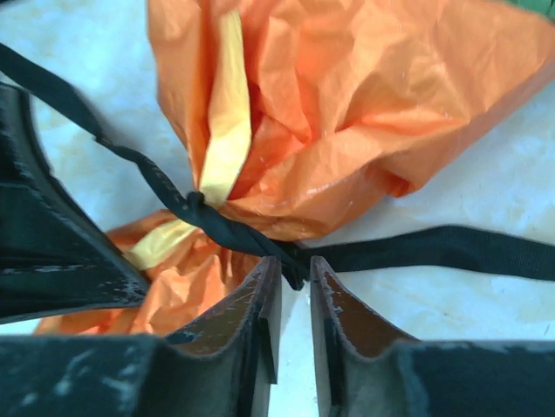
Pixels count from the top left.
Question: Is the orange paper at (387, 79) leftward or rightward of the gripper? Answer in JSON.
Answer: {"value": "right"}

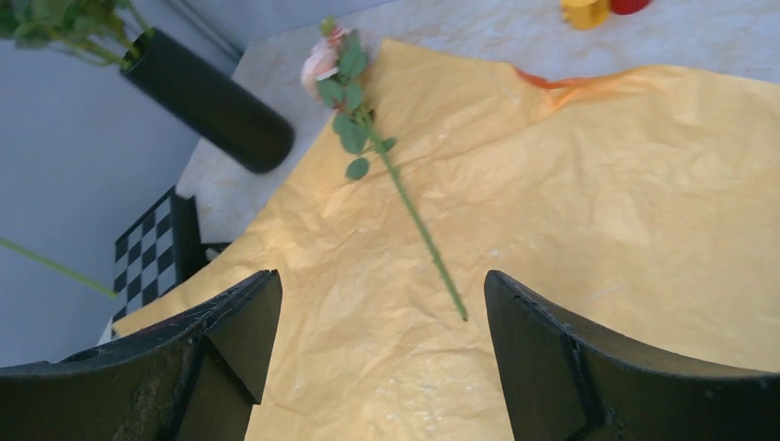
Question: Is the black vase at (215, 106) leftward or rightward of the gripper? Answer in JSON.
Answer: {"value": "left"}

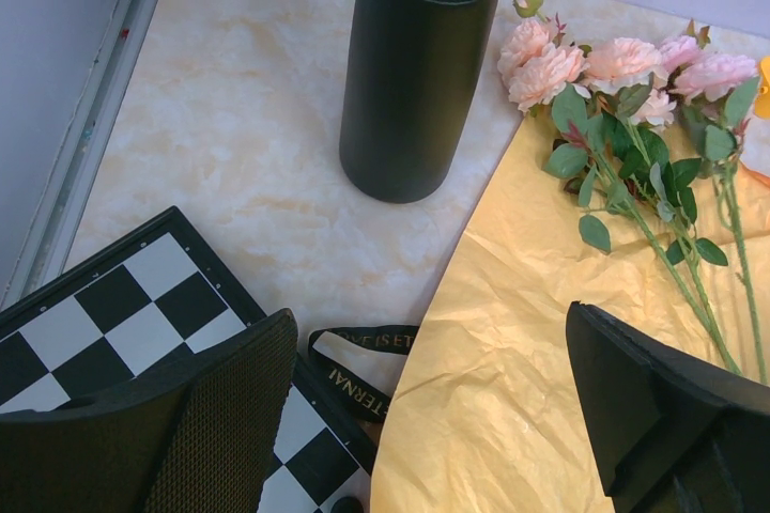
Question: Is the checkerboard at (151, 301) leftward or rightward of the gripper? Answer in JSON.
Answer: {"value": "left"}

